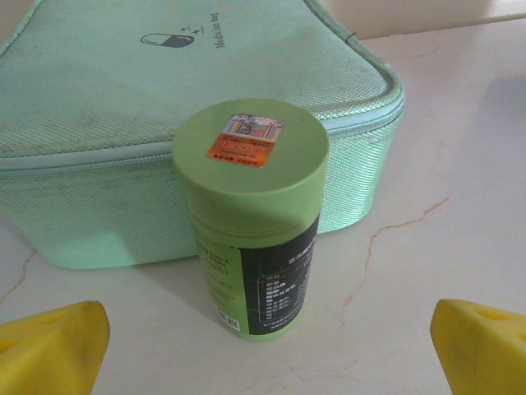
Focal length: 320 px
How wide is the green bottle seen at (251, 222) where the fingers would close on it, in mm?

approx. 44 mm

How much distance separates the camera from the green bottle seen at (251, 222), in mm?

approx. 92 mm

